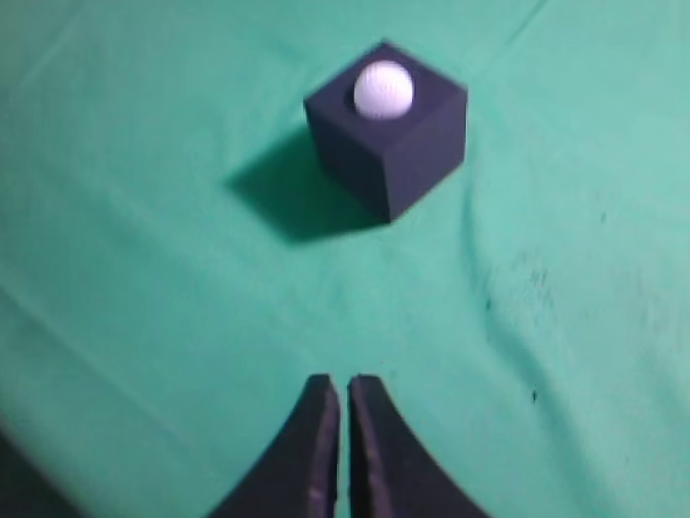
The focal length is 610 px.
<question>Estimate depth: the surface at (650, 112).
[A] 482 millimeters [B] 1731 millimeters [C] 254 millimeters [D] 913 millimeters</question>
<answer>A</answer>
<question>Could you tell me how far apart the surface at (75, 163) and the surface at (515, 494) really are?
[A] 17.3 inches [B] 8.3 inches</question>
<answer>A</answer>
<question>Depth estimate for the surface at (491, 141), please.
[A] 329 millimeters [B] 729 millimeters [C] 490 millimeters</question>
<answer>C</answer>
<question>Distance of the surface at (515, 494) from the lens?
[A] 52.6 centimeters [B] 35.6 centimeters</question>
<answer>B</answer>
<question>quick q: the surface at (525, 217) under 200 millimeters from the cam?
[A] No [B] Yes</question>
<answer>A</answer>
